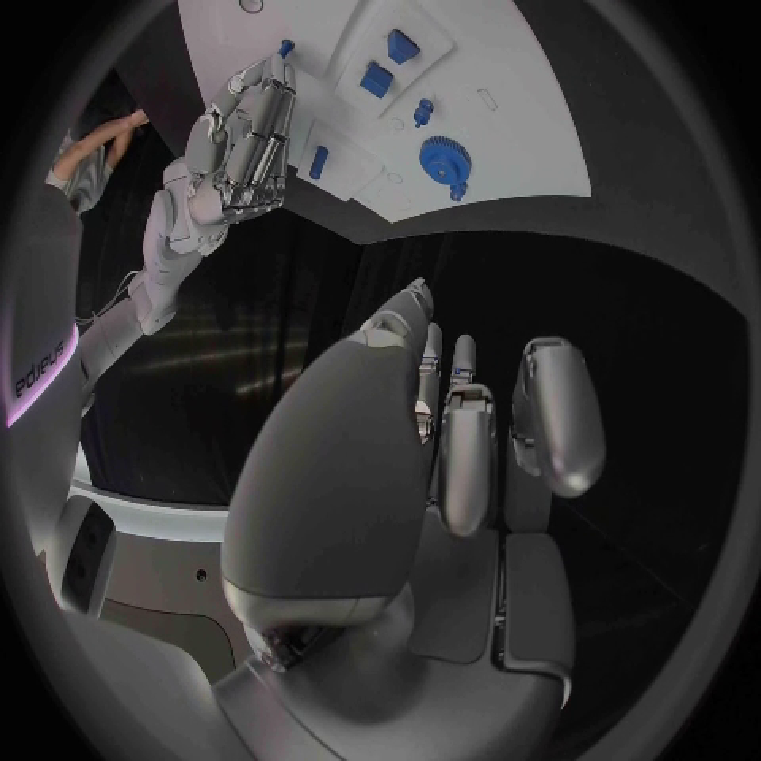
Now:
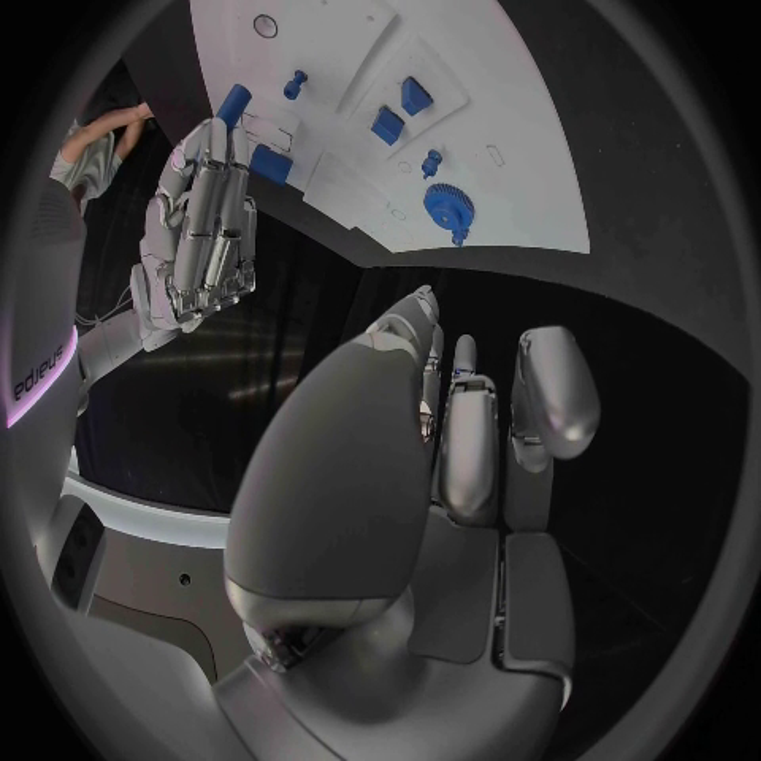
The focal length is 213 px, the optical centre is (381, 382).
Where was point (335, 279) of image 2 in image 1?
[335, 263]
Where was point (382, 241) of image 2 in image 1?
[380, 211]
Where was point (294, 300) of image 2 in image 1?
[294, 288]
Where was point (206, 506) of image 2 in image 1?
[220, 502]
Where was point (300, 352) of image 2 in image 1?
[303, 343]
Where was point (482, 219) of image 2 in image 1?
[480, 171]
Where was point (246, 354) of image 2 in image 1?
[250, 349]
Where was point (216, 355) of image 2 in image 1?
[220, 351]
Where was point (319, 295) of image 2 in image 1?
[320, 281]
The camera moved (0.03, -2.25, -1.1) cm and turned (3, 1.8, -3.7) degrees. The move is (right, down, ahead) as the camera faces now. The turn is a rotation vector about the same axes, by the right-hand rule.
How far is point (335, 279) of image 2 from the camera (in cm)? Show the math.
Match in image 1: (335, 263)
Lens distortion: too large to triangulate
Depth ≈ 107.5 cm
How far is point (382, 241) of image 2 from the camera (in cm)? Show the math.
Match in image 1: (380, 211)
Lens distortion: too large to triangulate
Depth ≈ 40.0 cm
